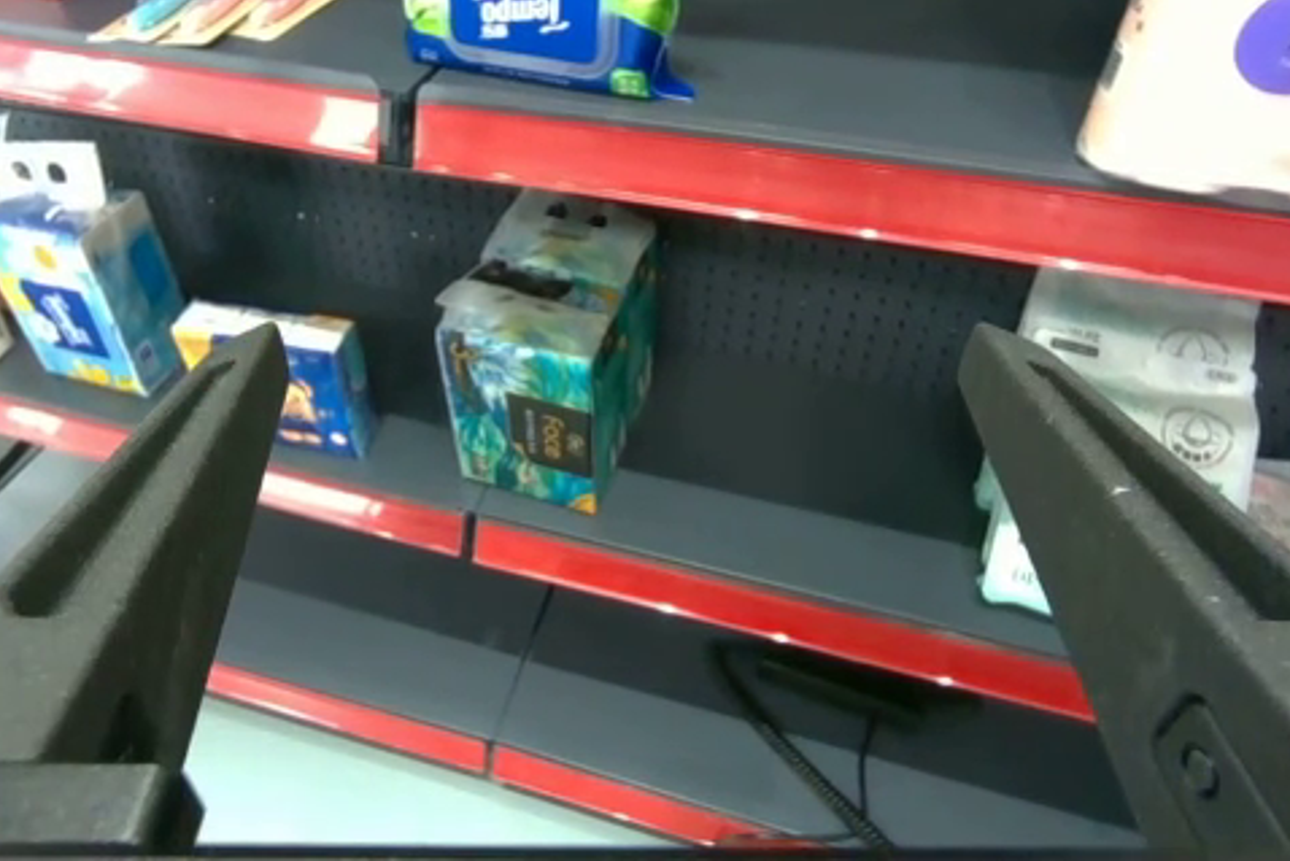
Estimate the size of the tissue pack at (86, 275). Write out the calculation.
Actual size ~ 18.6 cm
Opposite edges: (48, 198), (144, 391)
Size in the image = sqrt((144 - 48)**2 + (391 - 198)**2) = 216 px
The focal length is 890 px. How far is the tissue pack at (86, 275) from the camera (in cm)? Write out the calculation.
Distance from the camera = focal length * actual size / size in the image = 890 * 18.6 / 216 = 76.6 cm
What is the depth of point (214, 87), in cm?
53.6
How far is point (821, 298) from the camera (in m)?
0.841
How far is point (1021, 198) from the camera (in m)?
0.443
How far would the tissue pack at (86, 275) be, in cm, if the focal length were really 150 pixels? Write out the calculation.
Distance from the camera = focal length * actual size / size in the image = 150 * 18.6 / 216 = 12.9 cm
